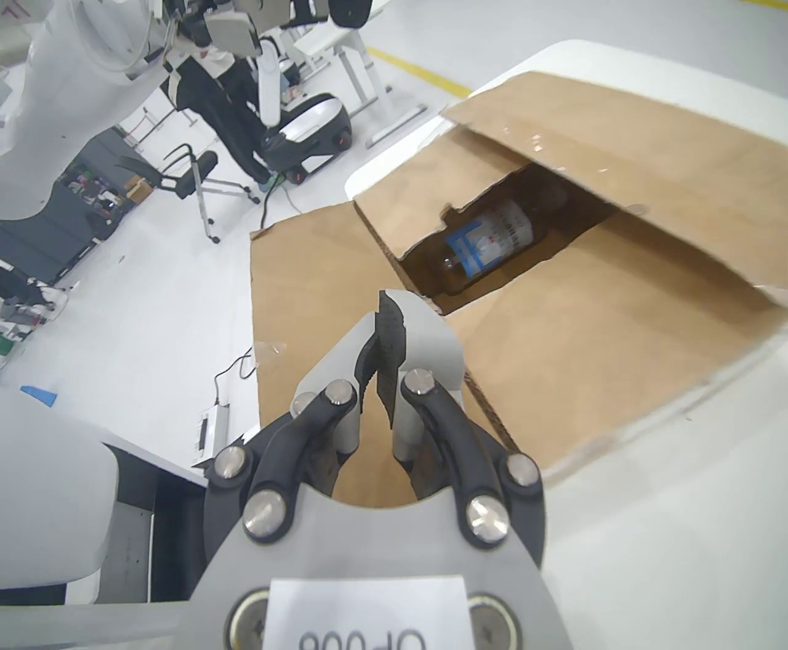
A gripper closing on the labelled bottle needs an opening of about 63 mm.
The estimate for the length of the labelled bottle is 191 mm.
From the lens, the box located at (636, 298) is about 154 mm away.
